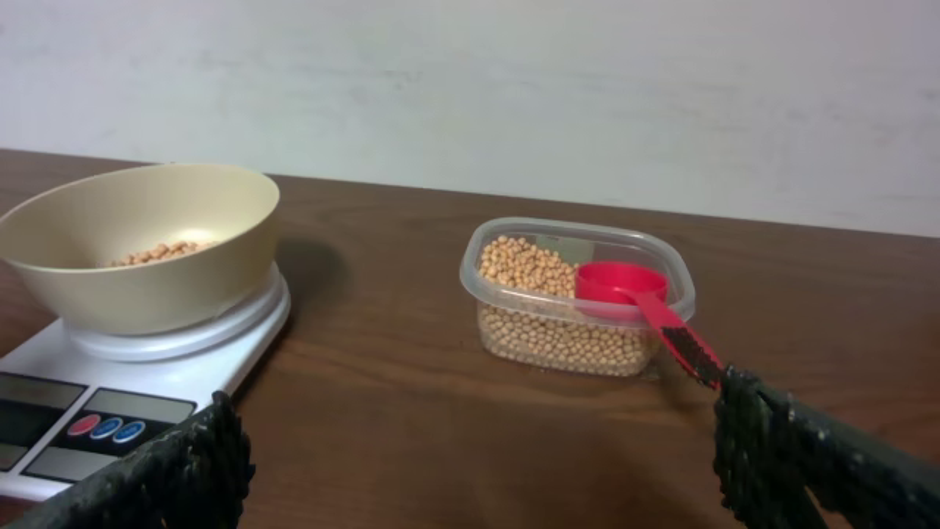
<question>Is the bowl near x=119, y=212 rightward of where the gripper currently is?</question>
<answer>no</answer>
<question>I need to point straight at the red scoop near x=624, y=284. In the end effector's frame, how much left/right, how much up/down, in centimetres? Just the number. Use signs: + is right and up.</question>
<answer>[11.7, -9.2]</answer>
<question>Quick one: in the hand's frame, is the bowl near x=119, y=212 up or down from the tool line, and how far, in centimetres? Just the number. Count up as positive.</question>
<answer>-4.8</answer>
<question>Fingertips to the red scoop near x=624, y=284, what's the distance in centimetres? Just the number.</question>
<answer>28.8</answer>
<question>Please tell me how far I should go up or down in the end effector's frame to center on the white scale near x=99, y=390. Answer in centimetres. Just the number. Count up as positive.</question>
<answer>-11.8</answer>
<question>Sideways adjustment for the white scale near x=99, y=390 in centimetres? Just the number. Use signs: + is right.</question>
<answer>-22.3</answer>
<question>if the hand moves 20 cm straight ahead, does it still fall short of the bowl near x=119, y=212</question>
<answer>yes</answer>
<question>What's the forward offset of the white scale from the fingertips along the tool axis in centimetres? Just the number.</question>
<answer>15.4</answer>
